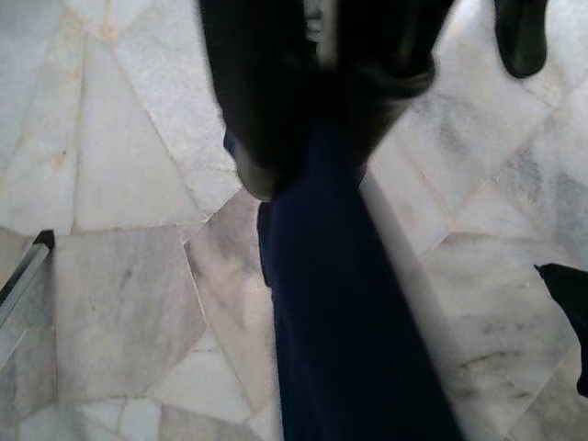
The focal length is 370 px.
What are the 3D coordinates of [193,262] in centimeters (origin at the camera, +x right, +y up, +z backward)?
(-17.8, -6.7, -64.8)

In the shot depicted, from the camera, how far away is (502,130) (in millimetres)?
606

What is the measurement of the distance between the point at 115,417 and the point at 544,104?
0.943 meters

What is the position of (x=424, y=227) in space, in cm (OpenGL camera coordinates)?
(22.3, -0.5, -62.3)

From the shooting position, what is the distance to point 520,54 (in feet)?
1.903

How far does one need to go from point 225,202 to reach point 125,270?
0.726ft

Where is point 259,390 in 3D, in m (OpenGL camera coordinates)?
(-0.062, -0.304, -0.661)

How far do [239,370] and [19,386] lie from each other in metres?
0.421

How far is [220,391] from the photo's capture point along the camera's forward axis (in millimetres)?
664

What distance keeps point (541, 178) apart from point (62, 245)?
0.849m

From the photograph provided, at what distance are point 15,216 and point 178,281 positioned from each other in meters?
0.320

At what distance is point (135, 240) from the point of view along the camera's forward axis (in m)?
0.649

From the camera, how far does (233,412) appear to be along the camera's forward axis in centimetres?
66.6

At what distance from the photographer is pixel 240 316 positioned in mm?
652

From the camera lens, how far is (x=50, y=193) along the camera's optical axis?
2.130 ft

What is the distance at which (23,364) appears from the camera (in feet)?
2.223

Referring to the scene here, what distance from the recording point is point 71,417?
683mm

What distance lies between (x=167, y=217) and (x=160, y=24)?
0.331 m
